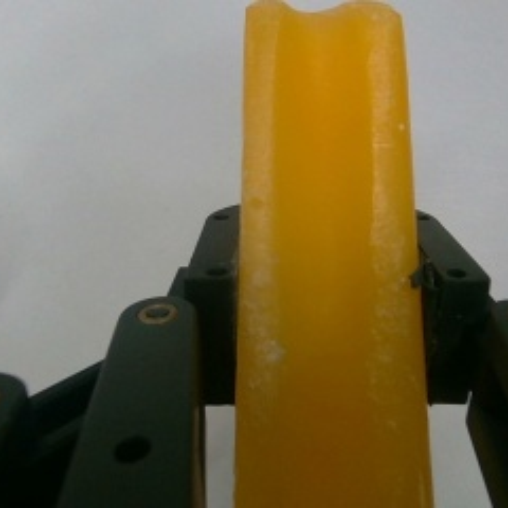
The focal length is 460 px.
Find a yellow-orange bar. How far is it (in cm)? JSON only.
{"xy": [329, 403], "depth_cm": 7.6}
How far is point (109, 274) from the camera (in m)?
0.182
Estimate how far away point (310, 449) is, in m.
0.074
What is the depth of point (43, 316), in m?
0.177
